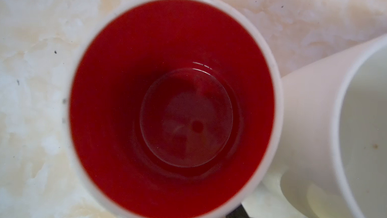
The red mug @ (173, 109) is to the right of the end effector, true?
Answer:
no
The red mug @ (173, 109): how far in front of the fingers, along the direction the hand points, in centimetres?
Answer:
About 5.1 centimetres along the axis.
